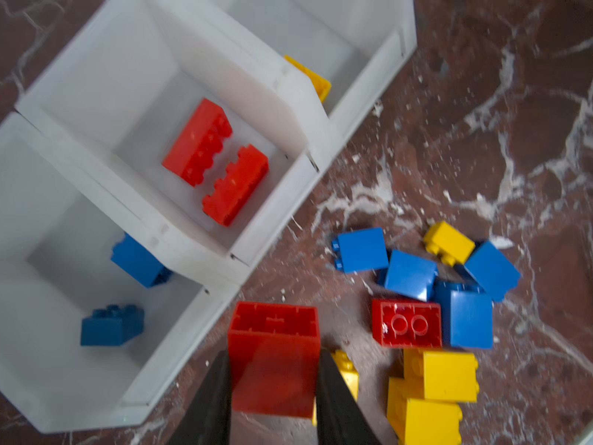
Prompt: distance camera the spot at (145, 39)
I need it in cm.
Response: It's about 18.5 centimetres away.

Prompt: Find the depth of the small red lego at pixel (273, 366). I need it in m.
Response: Maybe 0.087 metres.

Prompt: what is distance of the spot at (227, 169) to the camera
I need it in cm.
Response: Roughly 20.1 centimetres from the viewpoint.

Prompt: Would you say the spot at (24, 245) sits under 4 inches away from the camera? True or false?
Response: False

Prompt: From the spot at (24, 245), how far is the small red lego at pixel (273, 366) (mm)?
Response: Estimated: 256 millimetres.

